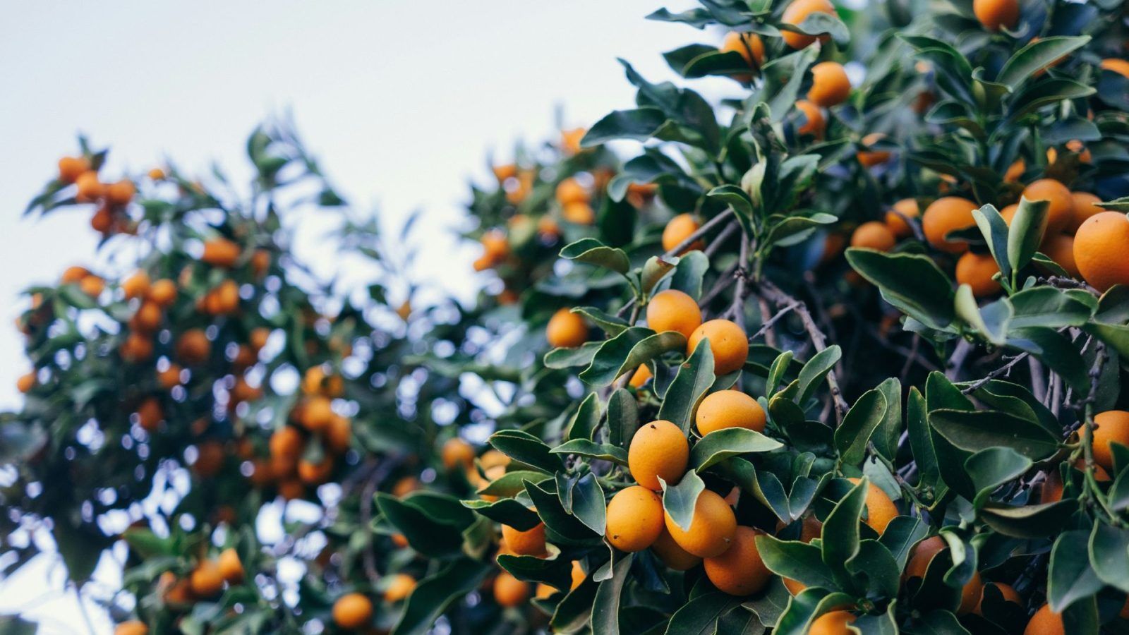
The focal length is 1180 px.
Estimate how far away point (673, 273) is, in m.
0.81
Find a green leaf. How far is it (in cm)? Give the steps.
Position in the image: (908, 283)
Opposite edges: (852, 248), (953, 312)
Span in the image = √((953 − 852)² + (312 − 248)²) = 120 px
Real span ≈ 6.7 cm
Depth = focal length × real span / span in the image = 1180 × 6.7 / 120 = 65.9 cm
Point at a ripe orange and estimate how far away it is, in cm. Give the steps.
Position in the image: (728, 413)
Opposite edges: (694, 413), (763, 411)
Span in the image = √((763 − 694)² + (413 − 411)²) = 69 px
Real span ≈ 4.0 cm
Depth = focal length × real span / span in the image = 1180 × 4.0 / 69 = 68.4 cm
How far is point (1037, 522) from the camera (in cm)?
61.3
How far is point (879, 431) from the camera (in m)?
0.70
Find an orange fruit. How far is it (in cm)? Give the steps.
Position in the image: (705, 527)
Opposite edges: (682, 547), (728, 507)
Span in the image = √((728 − 682)² + (547 − 507)²) = 61 px
Real span ≈ 3.4 cm
Depth = focal length × real span / span in the image = 1180 × 3.4 / 61 = 65.8 cm
